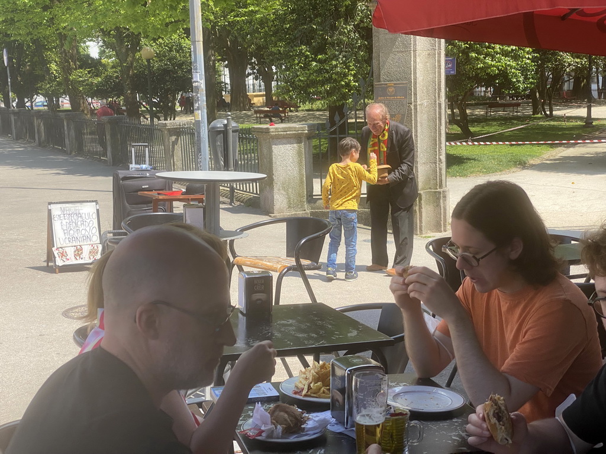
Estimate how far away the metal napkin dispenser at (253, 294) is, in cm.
365.2
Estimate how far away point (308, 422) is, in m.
2.266
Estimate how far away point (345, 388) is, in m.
2.361
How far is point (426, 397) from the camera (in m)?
2.535
